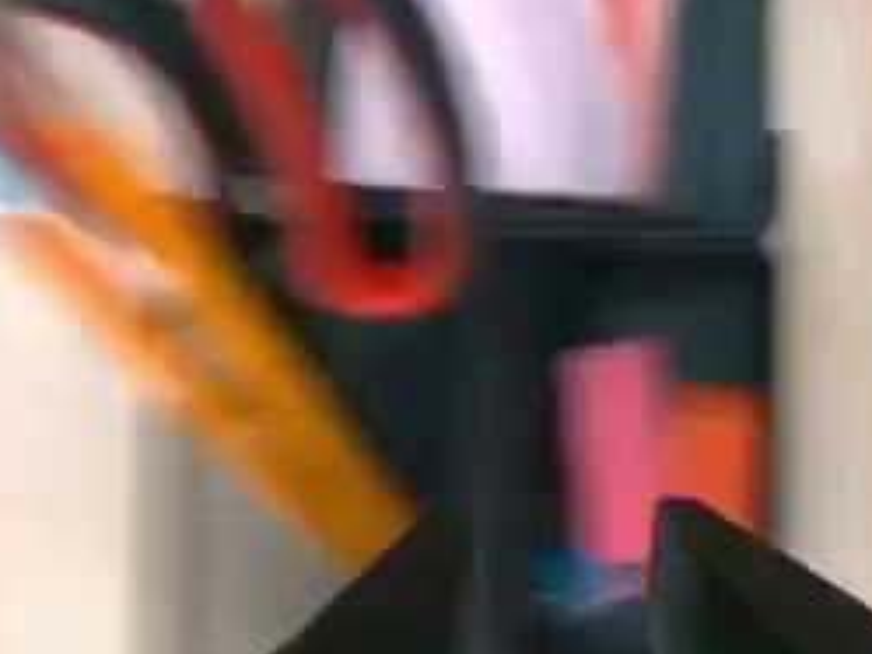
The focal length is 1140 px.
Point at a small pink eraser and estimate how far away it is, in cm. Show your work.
Pixel: (614, 375)
Edge pixels: (614, 344), (614, 561)
Size in pixels = 561 - 344 = 217 px
True size ≈ 4.8 cm
Depth = focal length * true size / size in pixels = 1140 * 4.8 / 217 = 25.2 cm
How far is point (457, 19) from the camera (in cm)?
26.0
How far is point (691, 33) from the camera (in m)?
0.26
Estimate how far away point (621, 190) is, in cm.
25.0
